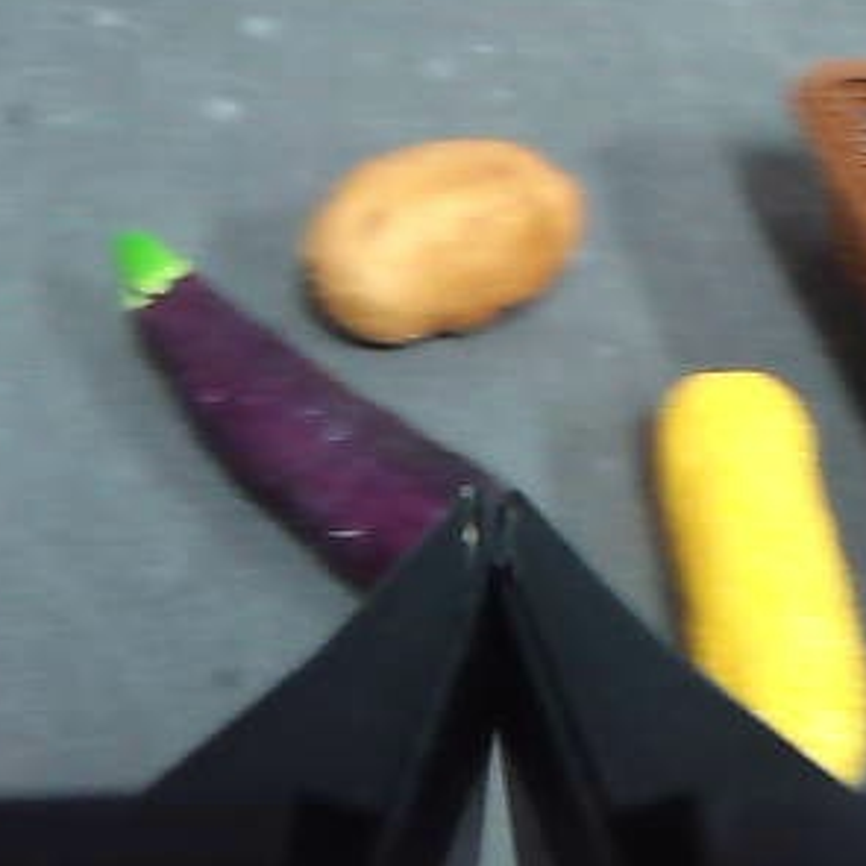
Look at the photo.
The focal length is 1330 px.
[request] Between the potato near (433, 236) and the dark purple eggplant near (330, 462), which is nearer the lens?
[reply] dark purple eggplant
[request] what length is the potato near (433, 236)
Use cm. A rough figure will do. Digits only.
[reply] 9
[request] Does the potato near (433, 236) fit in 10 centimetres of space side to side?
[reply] yep
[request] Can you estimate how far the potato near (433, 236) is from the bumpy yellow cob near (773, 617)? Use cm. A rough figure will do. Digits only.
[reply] 15
